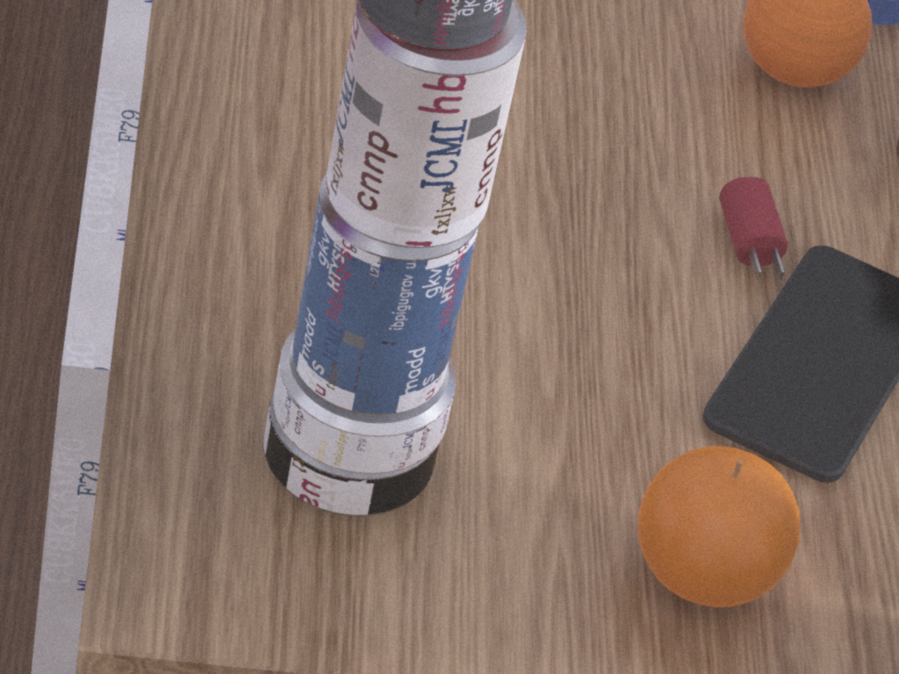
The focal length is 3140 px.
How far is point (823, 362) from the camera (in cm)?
163.9
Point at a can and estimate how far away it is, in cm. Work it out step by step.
Pixel: (377, 316)
Opposite edges: (303, 285), (458, 319)
Apparent size = sqrt((458 - 303)^2 + (319 - 285)^2) = 159 px
Actual size: about 7.3 cm
Depth = focal length * actual size / apparent size = 3140 * 7.3 / 159 = 144.2 cm
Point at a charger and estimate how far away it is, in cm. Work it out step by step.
Pixel: (753, 223)
Opposite edges: (740, 177), (766, 265)
Apparent size = sqrt((766 - 740)^2 + (265 - 177)^2) = 92 px
Actual size: about 5.2 cm
Depth = focal length * actual size / apparent size = 3140 * 5.2 / 92 = 177.5 cm
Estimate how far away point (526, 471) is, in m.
1.562
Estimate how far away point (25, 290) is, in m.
2.658
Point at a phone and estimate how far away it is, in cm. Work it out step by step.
Pixel: (815, 367)
Opposite edges: (757, 326), (885, 401)
Apparent size = sqrt((885 - 757)^2 + (401 - 326)^2) = 148 px
Actual size: about 7.8 cm
Depth = focal length * actual size / apparent size = 3140 * 7.8 / 148 = 165.5 cm
